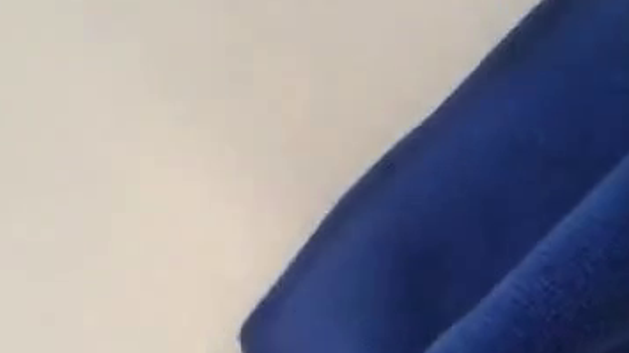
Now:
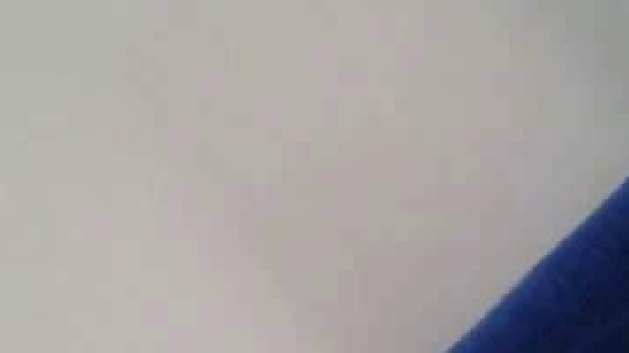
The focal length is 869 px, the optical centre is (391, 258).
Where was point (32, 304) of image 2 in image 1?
out of view
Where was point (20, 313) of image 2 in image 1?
out of view
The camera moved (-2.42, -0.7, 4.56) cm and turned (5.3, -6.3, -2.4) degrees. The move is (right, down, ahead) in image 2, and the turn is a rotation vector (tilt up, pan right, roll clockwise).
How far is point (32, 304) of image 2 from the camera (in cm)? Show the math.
Same point in image 1: out of view, so can't triangulate
Depth ≈ 25.2 cm
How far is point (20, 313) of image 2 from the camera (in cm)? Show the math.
Same point in image 1: out of view, so can't triangulate
Depth ≈ 25.2 cm
